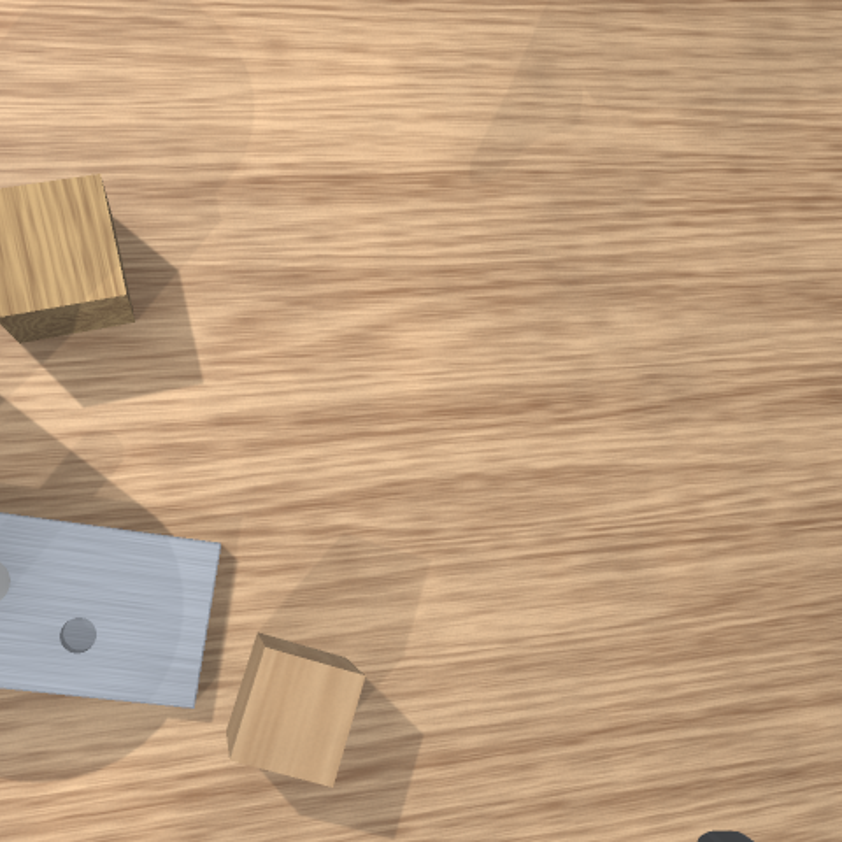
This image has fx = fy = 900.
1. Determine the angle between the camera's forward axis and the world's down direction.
15 degrees
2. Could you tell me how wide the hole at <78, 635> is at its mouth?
10 millimetres
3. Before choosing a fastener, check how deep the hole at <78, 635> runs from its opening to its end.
7 millimetres
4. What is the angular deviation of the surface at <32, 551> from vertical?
90 degrees
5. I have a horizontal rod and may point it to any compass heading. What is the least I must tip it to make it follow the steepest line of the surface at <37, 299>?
1 degree
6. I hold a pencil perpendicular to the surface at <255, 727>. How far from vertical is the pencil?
0 degrees
